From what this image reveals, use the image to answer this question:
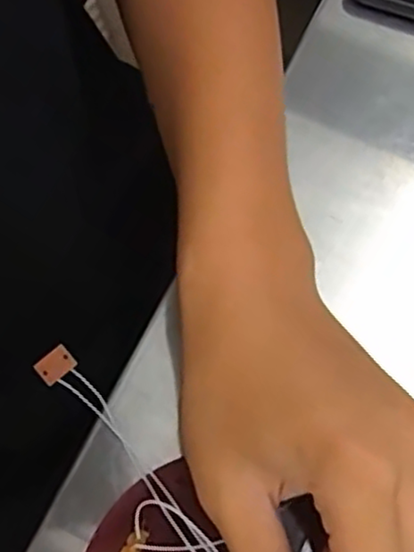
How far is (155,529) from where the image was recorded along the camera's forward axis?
0.292m

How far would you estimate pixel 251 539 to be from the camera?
0.806 feet

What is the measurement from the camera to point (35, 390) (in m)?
0.386

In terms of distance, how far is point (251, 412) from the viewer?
233mm

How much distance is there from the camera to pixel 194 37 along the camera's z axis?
0.978ft

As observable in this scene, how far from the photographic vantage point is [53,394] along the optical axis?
0.387 metres

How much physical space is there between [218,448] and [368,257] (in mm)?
147

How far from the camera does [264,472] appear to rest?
23.9 cm

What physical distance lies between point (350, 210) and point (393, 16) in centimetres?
12.0

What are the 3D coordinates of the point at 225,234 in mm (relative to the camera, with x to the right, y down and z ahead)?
(7, -16, 267)

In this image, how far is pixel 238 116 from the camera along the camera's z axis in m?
0.291

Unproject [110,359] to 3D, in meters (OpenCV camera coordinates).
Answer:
(-0.052, 0.045, 0.382)

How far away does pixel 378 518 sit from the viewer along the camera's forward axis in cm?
21.2

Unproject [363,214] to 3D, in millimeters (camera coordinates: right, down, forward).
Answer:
(82, -32, 361)
